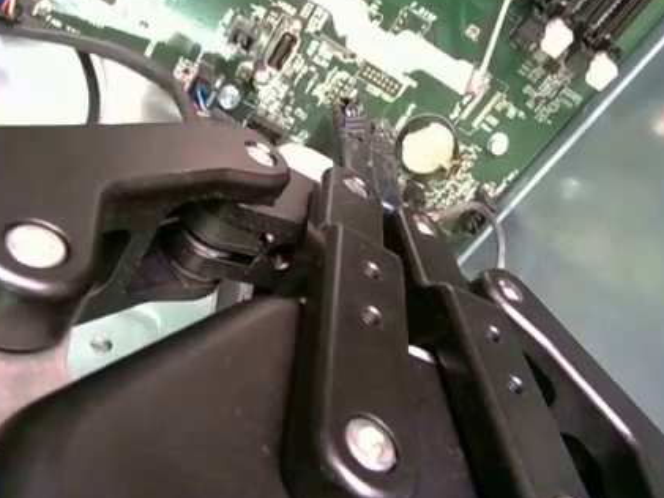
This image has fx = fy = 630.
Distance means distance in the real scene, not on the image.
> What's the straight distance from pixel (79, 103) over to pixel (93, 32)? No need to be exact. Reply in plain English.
The direct distance between pixel (79, 103) and pixel (93, 32) works out to 4 cm.
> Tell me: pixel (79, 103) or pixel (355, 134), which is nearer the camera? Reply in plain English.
Checking pixel (79, 103) against pixel (355, 134), the one with less depth is pixel (355, 134).
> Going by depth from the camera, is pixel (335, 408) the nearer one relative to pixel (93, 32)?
yes
